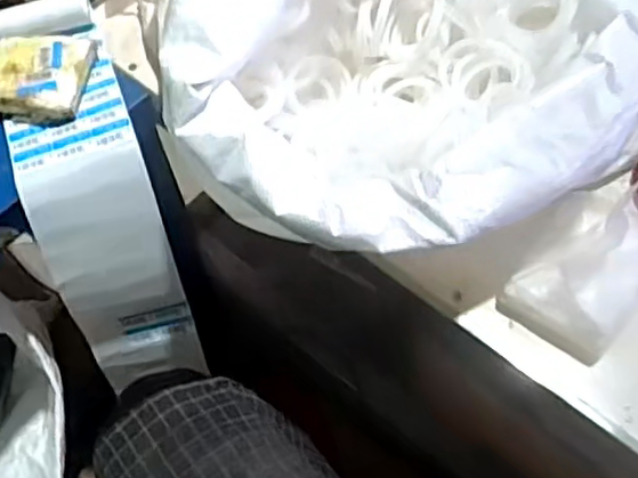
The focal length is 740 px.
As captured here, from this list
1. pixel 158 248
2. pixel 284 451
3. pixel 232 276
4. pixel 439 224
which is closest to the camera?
pixel 439 224

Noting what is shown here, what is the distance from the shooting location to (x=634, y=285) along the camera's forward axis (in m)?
0.614

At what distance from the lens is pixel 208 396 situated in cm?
59.1

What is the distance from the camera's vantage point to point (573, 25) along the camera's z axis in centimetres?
59.3

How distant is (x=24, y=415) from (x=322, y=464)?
1.374ft

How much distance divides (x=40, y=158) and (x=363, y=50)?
0.303 metres

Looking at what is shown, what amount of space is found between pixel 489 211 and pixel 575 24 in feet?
0.603

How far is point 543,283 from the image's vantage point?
23.66 inches

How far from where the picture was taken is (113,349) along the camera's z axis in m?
0.772

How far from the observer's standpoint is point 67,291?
691 millimetres

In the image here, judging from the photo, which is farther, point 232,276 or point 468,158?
point 232,276

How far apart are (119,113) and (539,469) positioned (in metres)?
0.645

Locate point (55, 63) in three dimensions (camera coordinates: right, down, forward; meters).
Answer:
(-0.241, -0.161, 0.659)

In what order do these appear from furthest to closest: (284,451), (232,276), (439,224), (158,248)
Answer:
(232,276) > (158,248) > (284,451) > (439,224)

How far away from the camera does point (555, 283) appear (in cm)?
59.8

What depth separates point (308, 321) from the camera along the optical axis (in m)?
1.128

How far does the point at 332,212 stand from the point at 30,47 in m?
0.364

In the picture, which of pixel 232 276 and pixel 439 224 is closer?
pixel 439 224

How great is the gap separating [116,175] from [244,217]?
14.9 cm

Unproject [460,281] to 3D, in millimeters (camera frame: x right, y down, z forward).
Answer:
(121, 35, 647)

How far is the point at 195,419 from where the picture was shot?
1.859ft

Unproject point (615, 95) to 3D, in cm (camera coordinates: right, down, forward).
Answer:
(21.7, -10.6, 54.7)
